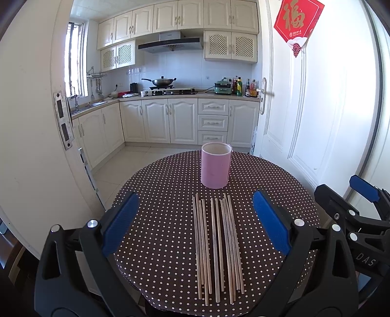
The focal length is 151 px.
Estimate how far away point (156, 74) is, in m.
2.067
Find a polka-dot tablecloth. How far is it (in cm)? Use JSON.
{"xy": [158, 244], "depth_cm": 24.0}
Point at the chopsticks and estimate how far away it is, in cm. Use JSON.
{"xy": [217, 246], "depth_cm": 23.8}
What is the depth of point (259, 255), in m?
0.210
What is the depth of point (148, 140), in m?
2.095
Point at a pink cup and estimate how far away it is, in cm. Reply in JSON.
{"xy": [216, 165], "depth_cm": 35.3}
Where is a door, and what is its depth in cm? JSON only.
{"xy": [317, 110], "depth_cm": 39.8}
